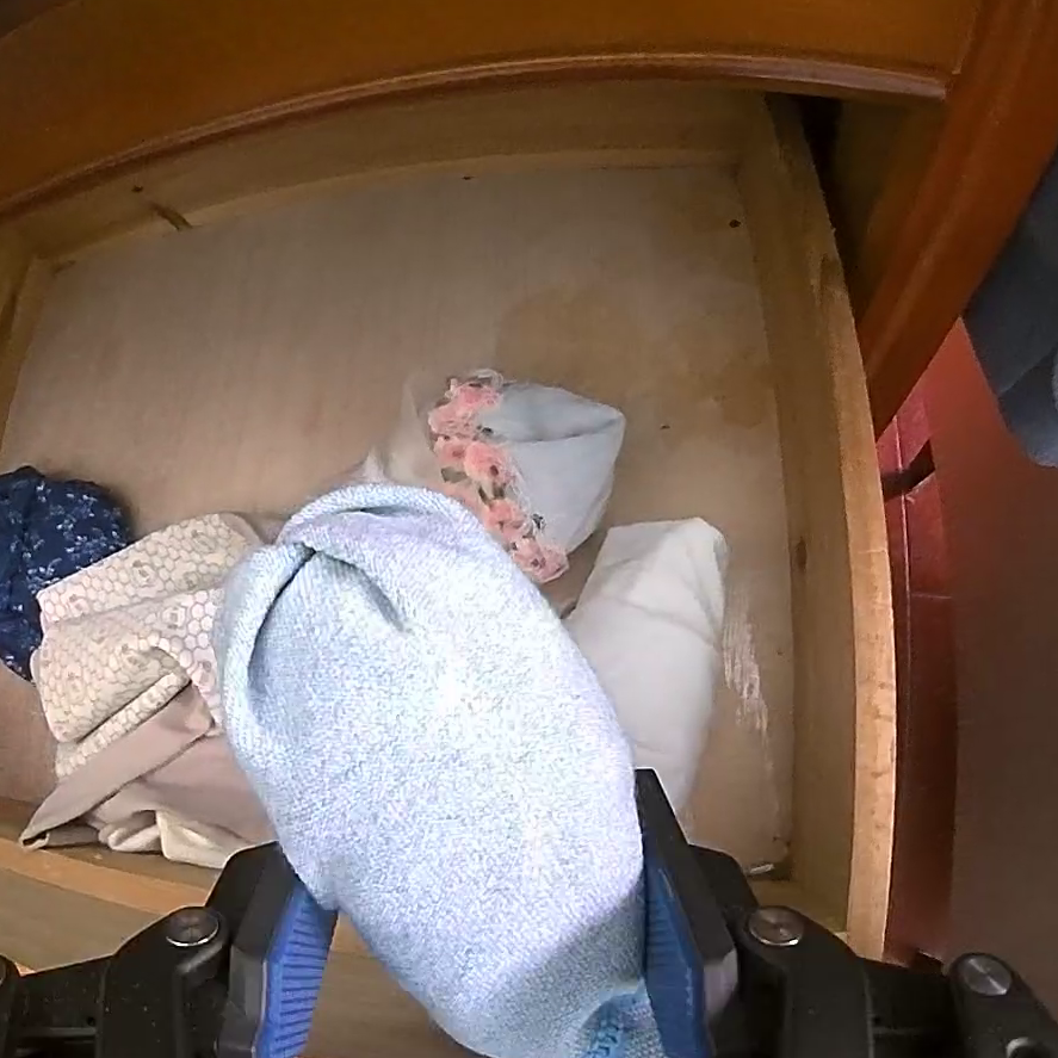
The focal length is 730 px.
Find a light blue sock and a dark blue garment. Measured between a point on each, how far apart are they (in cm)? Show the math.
Light blue sock: at (434, 755), depth ≈ 8.8 cm
Dark blue garment: at (37, 529), depth ≈ 26.2 cm
Gap across the image ≈ 18.5 cm
Depth gap = 26.2 - 8.8 = 17.4 cm
Distance = sqrt(gap across the image^2 + depth gap^2) = sqrt(18.5^2 + 17.4^2) = 25.4 cm
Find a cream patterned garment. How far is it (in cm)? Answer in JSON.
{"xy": [129, 631], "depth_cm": 21.4}
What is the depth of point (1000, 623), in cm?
31.2
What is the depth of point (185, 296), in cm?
30.0
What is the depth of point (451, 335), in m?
0.269
